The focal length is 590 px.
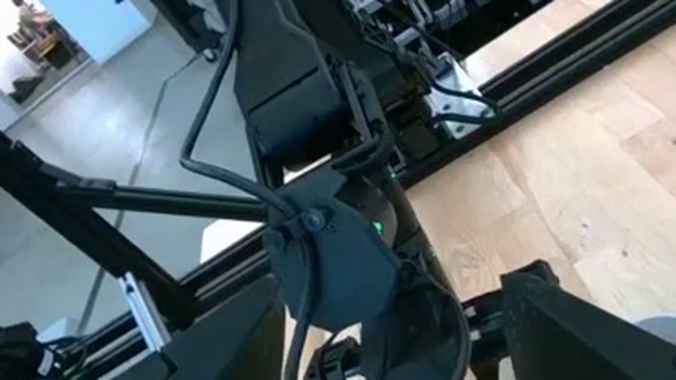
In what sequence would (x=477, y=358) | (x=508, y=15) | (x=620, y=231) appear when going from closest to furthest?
(x=477, y=358), (x=620, y=231), (x=508, y=15)

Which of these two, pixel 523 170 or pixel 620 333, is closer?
pixel 620 333

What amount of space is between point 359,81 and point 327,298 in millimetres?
138

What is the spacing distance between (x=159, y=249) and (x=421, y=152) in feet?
7.990

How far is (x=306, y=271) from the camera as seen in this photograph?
0.960 feet

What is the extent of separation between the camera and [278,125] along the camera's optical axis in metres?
0.358

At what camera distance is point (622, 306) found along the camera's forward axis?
423 mm

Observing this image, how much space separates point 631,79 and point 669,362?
0.583 meters

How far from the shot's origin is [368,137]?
336 mm

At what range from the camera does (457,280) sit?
0.531m

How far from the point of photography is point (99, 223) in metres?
0.654

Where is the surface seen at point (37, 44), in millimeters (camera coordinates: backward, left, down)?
(-4888, 2495, -1205)

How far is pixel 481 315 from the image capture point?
1.225 feet

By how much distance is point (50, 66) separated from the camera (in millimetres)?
4975

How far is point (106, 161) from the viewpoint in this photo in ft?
13.291

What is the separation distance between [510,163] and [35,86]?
17.256ft

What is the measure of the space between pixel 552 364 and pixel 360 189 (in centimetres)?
23.8

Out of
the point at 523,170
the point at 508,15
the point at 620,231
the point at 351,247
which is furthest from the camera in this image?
the point at 508,15

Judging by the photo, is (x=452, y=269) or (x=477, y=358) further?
(x=452, y=269)

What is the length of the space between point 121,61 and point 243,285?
195.83 inches

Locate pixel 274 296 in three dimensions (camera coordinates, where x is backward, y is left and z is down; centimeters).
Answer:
(-9.5, 1.0, 1.7)

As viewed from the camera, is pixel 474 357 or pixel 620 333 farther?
pixel 474 357

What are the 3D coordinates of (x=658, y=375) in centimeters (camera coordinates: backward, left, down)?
(-6.6, -3.6, 2.1)
